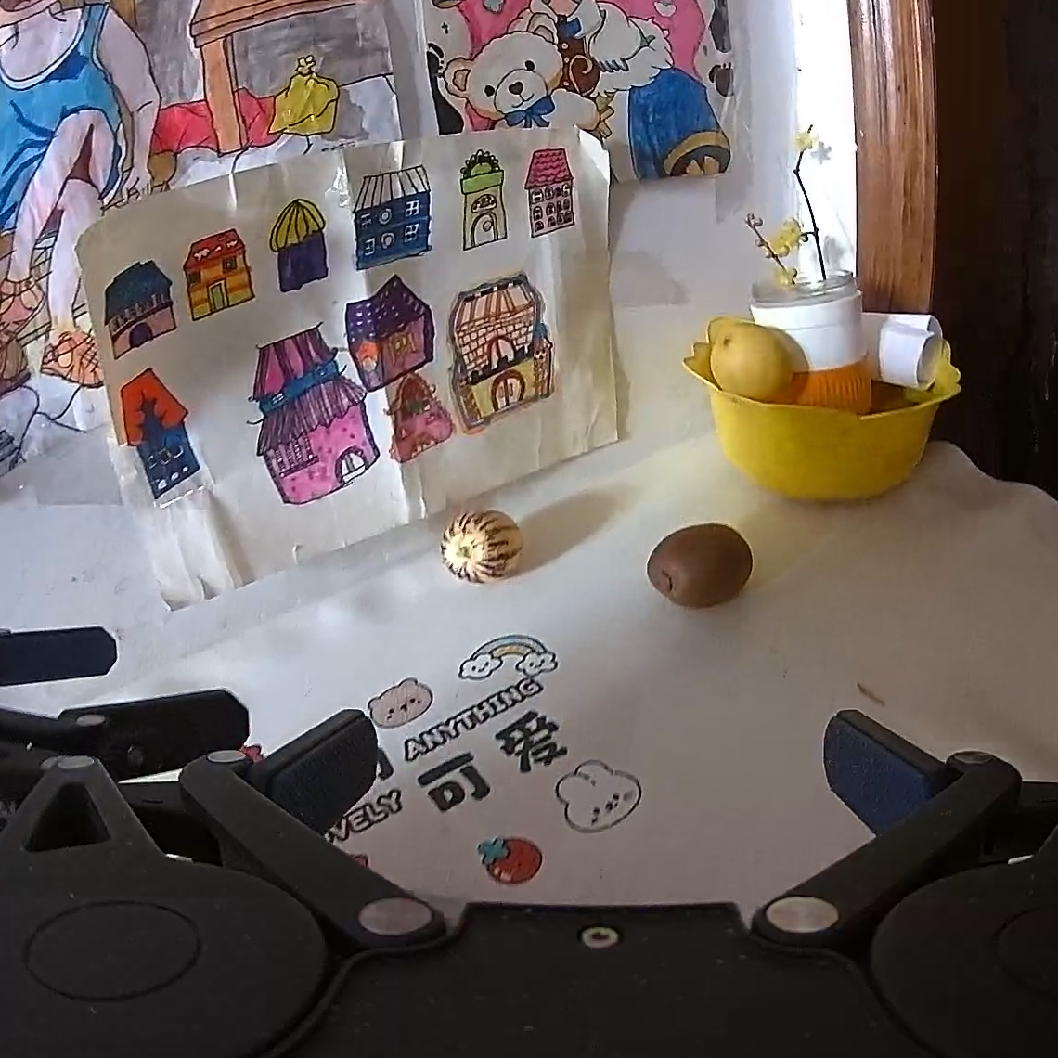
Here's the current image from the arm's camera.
Question: What width must the gripper clear to close on the brown kiwi seen at (703,565), in cm? Roughly is fine.
Answer: 6 centimeters

Question: How far from the camera would you say the brown kiwi seen at (703,565) is, in cm? Roughly is fine.
Answer: 41 centimeters

Question: Can you tell how far the yellow bowl seen at (795,452) is from the camera, in cm? Roughly is fine.
Answer: 47 centimeters

Question: What is the direct line distance between the yellow bowl seen at (795,452) and the brown kiwi seen at (703,565), in cm? Roughly is fine.
Answer: 12 centimeters

